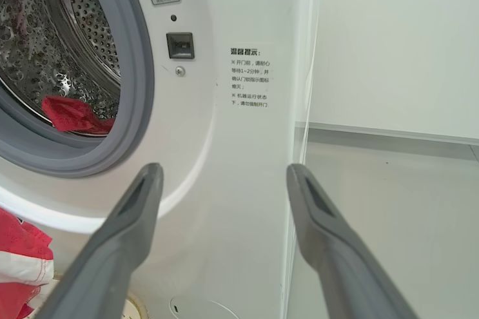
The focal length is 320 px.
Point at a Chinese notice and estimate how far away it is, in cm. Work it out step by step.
Pixel: (251, 77)
Endpoints: (249, 43), (249, 109)
Apparent span = 109 - 43 = 66 px
True span ≈ 4.7 cm
Depth = focal length × true span / apparent span = 320 × 4.7 / 66 = 22.8 cm
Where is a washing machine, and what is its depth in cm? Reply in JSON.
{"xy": [136, 13], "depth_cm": 24.2}
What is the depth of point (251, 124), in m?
0.245
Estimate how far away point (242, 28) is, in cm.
20.7
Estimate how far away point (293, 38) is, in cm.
20.3
